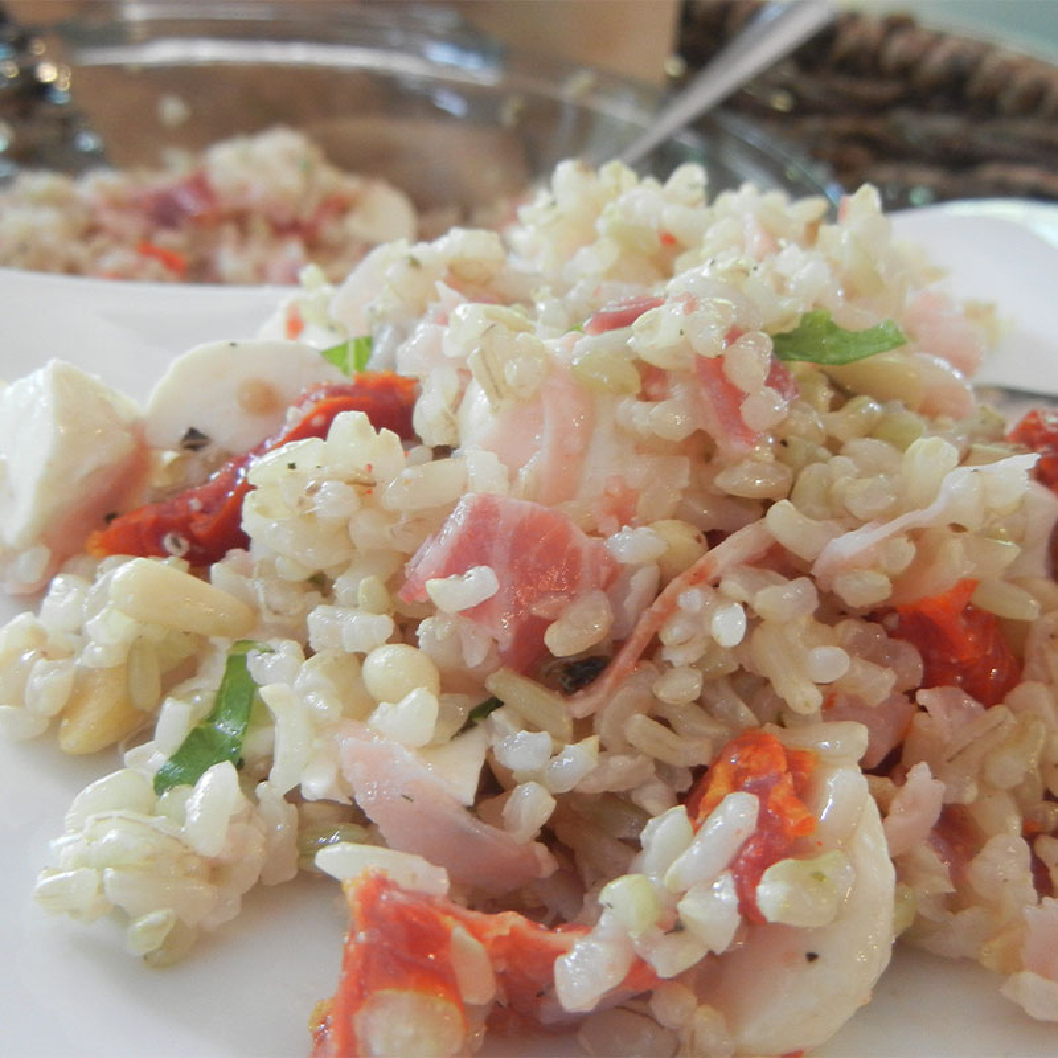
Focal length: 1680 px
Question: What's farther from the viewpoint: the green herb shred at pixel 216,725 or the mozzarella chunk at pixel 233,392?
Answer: The mozzarella chunk.

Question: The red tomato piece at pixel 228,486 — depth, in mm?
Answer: 163mm.

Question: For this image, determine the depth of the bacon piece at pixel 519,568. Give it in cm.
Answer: 13.8cm.

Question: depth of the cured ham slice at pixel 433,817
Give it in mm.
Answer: 133mm.

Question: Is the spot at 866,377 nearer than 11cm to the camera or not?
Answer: No.

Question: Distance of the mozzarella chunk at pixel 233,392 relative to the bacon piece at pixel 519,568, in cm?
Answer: 4.4cm.

